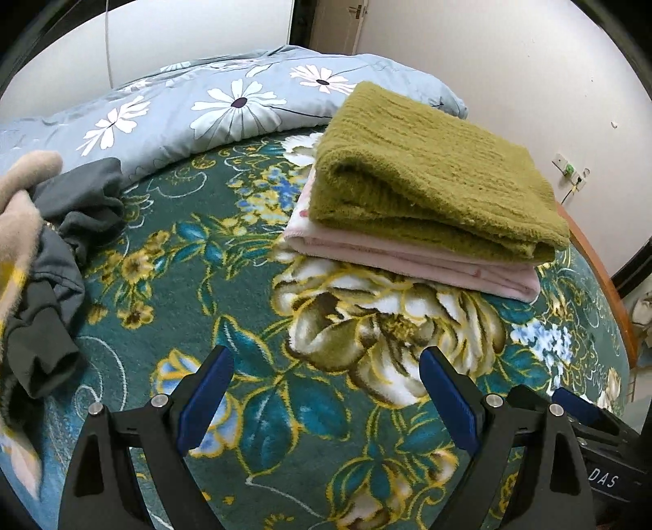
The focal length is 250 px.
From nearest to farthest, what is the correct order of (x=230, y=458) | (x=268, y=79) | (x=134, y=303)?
(x=230, y=458), (x=134, y=303), (x=268, y=79)

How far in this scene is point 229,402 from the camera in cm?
14.6

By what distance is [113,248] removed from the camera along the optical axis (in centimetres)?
19.7

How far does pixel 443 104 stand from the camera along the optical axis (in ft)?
1.476

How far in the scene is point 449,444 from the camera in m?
0.144

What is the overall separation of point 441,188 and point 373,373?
0.145 metres

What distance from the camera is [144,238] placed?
208mm

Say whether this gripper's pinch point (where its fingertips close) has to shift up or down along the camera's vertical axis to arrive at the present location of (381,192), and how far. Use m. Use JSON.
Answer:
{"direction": "up", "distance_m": 0.091}

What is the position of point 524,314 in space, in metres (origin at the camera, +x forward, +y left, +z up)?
(0.227, -0.238, -0.047)

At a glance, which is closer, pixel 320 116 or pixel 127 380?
pixel 127 380

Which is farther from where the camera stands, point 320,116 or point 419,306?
point 320,116

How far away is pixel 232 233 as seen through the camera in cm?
22.6

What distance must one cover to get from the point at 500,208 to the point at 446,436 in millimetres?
188

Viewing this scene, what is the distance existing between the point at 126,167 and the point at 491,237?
417mm

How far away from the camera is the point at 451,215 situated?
0.528ft

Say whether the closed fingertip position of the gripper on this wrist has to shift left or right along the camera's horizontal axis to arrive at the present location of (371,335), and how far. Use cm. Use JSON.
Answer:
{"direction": "right", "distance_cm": 3.6}

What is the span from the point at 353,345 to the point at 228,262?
126 mm

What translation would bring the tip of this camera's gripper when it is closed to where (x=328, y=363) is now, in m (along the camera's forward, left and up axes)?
(0.042, -0.002, -0.029)

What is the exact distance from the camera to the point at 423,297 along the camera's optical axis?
0.218 metres

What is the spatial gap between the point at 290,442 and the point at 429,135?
29.4cm

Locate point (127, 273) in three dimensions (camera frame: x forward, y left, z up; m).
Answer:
(0.185, 0.191, 0.001)

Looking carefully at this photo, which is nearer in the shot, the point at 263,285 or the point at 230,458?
the point at 230,458

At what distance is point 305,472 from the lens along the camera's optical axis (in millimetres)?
126

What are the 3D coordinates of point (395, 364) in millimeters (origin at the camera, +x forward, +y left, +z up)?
(179, -53, -69)

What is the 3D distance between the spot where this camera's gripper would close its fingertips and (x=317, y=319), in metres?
0.061

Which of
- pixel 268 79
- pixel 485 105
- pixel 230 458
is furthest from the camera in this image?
pixel 485 105

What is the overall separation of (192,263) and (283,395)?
0.137 metres
